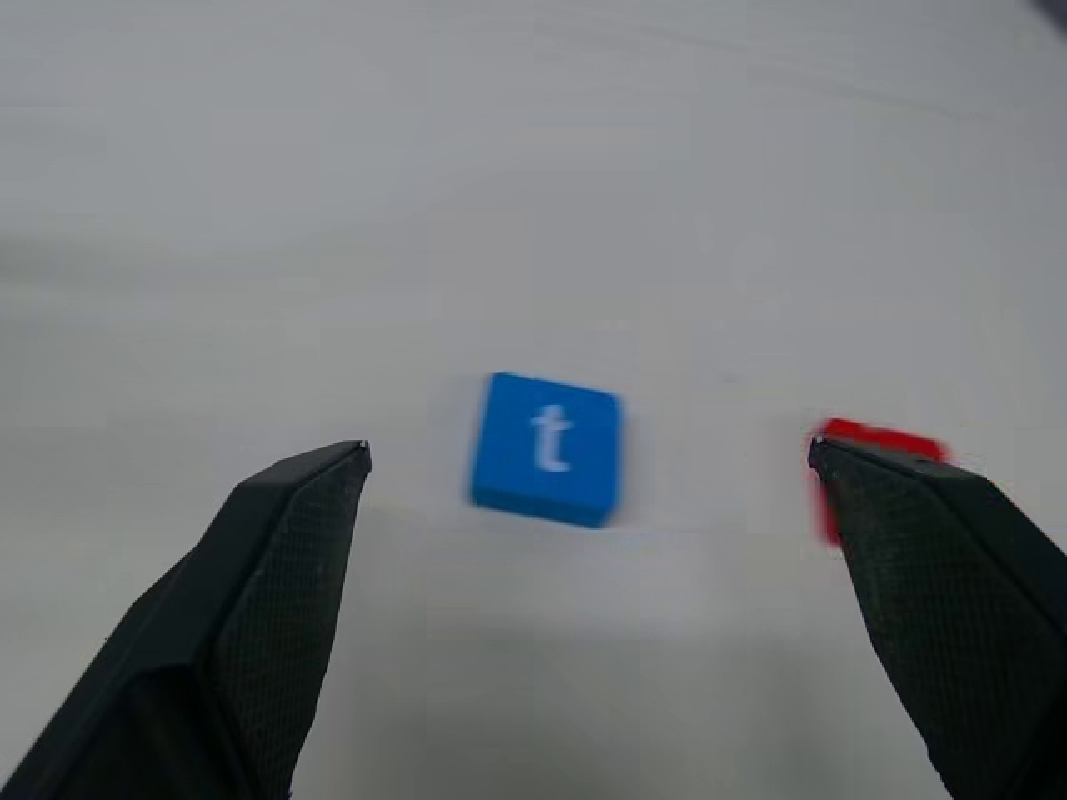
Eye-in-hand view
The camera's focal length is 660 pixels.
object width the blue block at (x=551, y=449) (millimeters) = 30
